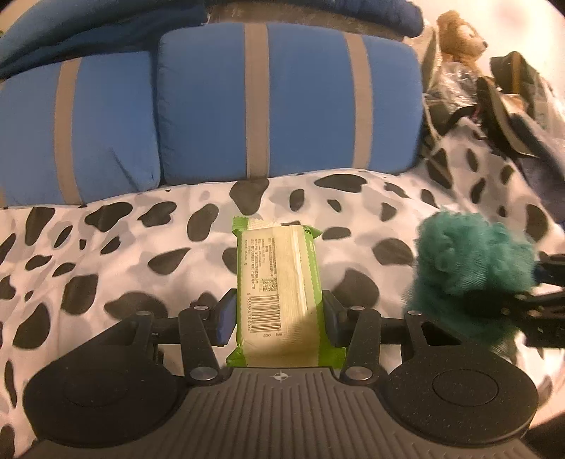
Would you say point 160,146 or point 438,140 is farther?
point 438,140

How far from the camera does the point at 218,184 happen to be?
1.607ft

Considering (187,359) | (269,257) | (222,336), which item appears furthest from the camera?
(269,257)

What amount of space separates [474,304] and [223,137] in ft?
1.489

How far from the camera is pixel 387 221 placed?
41.9 cm

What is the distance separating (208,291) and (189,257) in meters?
0.066

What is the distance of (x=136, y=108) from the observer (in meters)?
0.398

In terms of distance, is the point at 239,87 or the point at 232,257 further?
the point at 239,87

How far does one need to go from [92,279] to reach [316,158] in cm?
45.2

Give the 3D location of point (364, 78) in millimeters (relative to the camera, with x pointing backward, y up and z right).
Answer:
(-453, 324, 174)

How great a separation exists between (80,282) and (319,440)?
37.5 centimetres

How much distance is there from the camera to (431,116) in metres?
0.518

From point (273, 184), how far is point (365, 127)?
0.753 feet

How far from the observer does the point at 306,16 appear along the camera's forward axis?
46.4cm

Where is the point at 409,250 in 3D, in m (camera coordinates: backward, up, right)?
(-0.374, -0.023, 0.201)

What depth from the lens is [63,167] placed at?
14.30 inches

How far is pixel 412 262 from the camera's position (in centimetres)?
35.2

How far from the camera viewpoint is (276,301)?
0.132 meters

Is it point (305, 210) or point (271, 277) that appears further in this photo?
point (305, 210)

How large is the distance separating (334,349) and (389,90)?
0.555 m

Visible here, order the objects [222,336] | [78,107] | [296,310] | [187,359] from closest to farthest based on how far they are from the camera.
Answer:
[187,359] < [222,336] < [296,310] < [78,107]

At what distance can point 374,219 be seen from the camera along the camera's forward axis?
1.398 ft

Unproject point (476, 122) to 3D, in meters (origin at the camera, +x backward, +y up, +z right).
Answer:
(-0.457, 0.272, 0.470)
